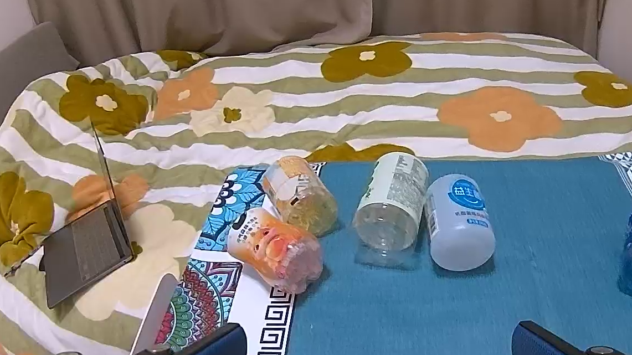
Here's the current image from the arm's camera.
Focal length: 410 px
The maximum extent of the white bottle at 462,239 is roughly 9.2 cm.
For the white bottle at 462,239, the width is 5.5 cm.
Of the flowered quilt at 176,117 and the teal cloth, the one sitting further away is the flowered quilt.
From the look of it, the laptop is 71.7 cm from the camera.
Relative to the camera, the white bottle at 462,239 sits at a depth of 35.4 cm.
